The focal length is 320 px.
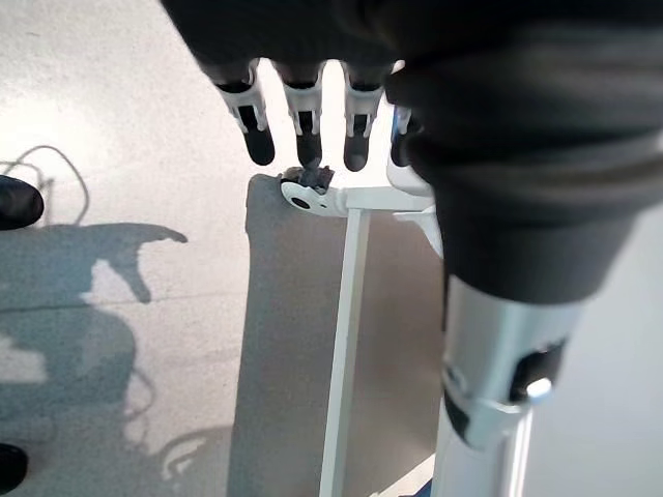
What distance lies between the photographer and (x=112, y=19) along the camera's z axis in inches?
18.43

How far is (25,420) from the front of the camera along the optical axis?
0.438 m

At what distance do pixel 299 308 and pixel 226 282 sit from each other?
16.1 centimetres

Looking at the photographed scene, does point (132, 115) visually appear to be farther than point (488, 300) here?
Yes

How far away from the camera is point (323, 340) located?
0.713 m

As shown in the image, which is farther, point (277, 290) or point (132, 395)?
point (277, 290)

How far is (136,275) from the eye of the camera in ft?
1.666

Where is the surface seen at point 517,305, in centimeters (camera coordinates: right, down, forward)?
(3.4, 0.7, 6.2)

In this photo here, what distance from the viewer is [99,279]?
1.585 feet

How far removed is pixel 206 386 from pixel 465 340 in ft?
1.979

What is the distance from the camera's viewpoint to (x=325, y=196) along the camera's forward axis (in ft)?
1.766

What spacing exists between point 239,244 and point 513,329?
0.570 metres

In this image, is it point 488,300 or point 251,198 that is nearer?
point 488,300

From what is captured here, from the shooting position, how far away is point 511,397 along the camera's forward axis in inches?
2.93

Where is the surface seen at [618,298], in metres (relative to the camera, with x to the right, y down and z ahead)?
(0.115, 0.013, 0.133)

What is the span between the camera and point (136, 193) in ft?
1.634

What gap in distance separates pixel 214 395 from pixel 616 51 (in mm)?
658
